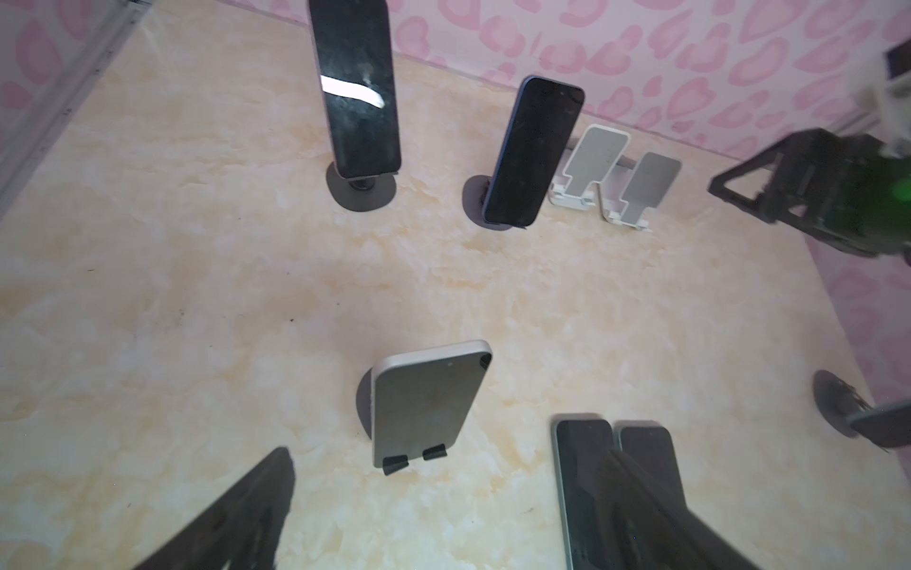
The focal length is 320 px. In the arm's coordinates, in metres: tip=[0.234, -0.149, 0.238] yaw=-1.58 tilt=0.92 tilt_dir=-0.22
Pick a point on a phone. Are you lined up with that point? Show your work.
Phone: at (548, 101)
Spot straight below the gripper: (382, 453)
Gap right in the image ~ 0.134 m
Gap up in the image ~ 0.291 m
Image right, in the arm's axes = (cos(yaw), sin(yaw)) = (cos(-1.58), sin(-1.58)) = (-0.009, -1.000)
Image up, in the arm's axes = (-sin(yaw), cos(yaw)) = (1.000, -0.009)
Move = gap right * image right + gap up * image up = 0.134 * (-0.009, -1.000) + 0.291 * (1.000, -0.009) = (0.290, -0.137) m
Goal = tip + move = (0.234, -0.149) + (0.290, -0.137) = (0.524, -0.286) m
Distance to move = sqrt(0.290**2 + (-0.137)**2) = 0.321 m
Lined up (within 0.02 m)? 0.321 >= 0.02, so no
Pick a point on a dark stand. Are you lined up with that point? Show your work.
Dark stand: at (362, 194)
Spot straight below the gripper: (382, 453)
Gap right in the image ~ -0.036 m
Gap up in the image ~ 0.267 m
Image right, in the arm's axes = (cos(yaw), sin(yaw)) = (cos(-1.58), sin(-1.58)) = (-0.009, -1.000)
Image up, in the arm's axes = (-sin(yaw), cos(yaw)) = (1.000, -0.009)
Move = gap right * image right + gap up * image up = -0.036 * (-0.009, -1.000) + 0.267 * (1.000, -0.009) = (0.267, 0.034) m
Goal = tip + move = (0.234, -0.149) + (0.267, 0.034) = (0.501, -0.115) m
Distance to move = sqrt(0.267**2 + 0.034**2) = 0.269 m
Lined up (within 0.02 m)? 0.269 >= 0.02, so no
